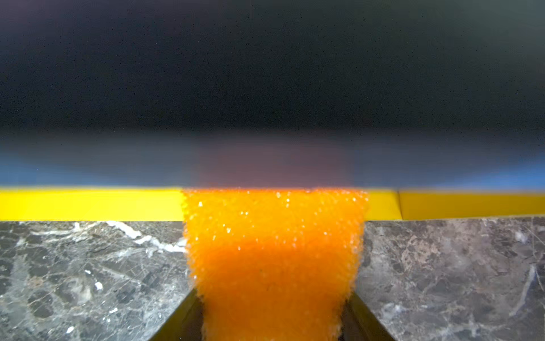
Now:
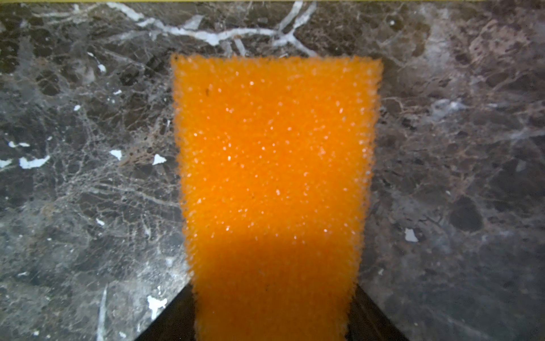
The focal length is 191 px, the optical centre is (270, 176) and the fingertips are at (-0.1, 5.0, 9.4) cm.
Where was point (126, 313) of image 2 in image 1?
out of view
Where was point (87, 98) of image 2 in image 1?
[82, 318]
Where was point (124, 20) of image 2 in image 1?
[122, 237]
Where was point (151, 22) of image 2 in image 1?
[147, 239]
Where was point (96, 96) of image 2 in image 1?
[91, 316]
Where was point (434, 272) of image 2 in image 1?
out of view
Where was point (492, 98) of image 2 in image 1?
[423, 300]
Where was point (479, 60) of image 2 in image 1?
[409, 269]
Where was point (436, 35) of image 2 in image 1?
[377, 248]
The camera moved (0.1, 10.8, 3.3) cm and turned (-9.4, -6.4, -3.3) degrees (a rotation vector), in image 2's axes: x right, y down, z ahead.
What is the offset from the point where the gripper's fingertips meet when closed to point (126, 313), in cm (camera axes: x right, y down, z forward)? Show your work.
In image 1: out of view, so can't triangulate
Depth ≈ 11.2 cm
Right of the camera ≈ -8.5 cm
Down from the camera ≈ 7.6 cm
Offset = (right, down, depth) - fingertips = (-8.5, 7.6, 11.2) - (-0.1, 5.0, 9.4) = (-8.4, 2.6, 1.8) cm
Between the fingers? no
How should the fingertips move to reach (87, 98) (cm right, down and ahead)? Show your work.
In image 1: (82, 318)
Lens distortion: small
Without the rotation = (82, 318) rotated by (9.4, 6.4, 3.3) degrees = (128, 256)
Shift in y = 256 - 98 = 158 px
Pixels from centre = 256 - 176 = 80 px
Depth = (focal length * move down - pixels from centre * move ahead) / shift = (191 * 10.8 - 80 * 3.3) / 158 = (2062.8 - 264) / 158 = 1798.8 / 158 = 11.4 cm
Right of the camera ≈ -10.9 cm
Down from the camera ≈ -4.4 cm
Offset = (right, down, depth) - fingertips = (-10.9, -4.4, 11.4) - (-0.1, 5.0, 9.4) = (-10.8, -9.4, 2.0) cm
Between the fingers? no
